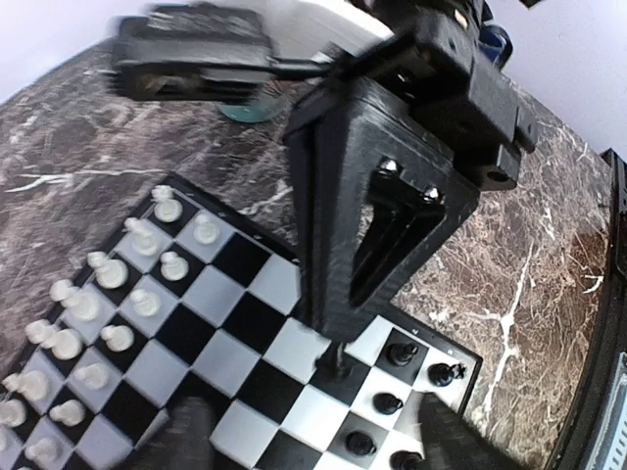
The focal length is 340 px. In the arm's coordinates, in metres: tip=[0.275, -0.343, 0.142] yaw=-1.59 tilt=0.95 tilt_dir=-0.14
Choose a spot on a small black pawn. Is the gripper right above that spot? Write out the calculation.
Small black pawn: at (360, 445)
Spot straight below the gripper: (283, 413)
Gap right in the picture ≈ 0.045 m
Gap up in the picture ≈ -0.022 m
Picture right, in the arm's axes = (cos(yaw), sin(yaw)) = (cos(-1.59), sin(-1.59)) = (-0.019, -1.000)
Picture up, in the arm's axes = (-sin(yaw), cos(yaw)) = (1.000, -0.019)
Move = gap right * picture right + gap up * picture up = 0.045 * (-0.019, -1.000) + (-0.022) * (1.000, -0.019) = (-0.023, -0.045) m
Goal = tip + move = (0.275, -0.343) + (-0.023, -0.045) = (0.252, -0.388) m
Distance to move = sqrt((-0.023)^2 + (-0.045)^2) = 0.051 m
Lined up (within 0.02 m)? 0.051 >= 0.02, so no
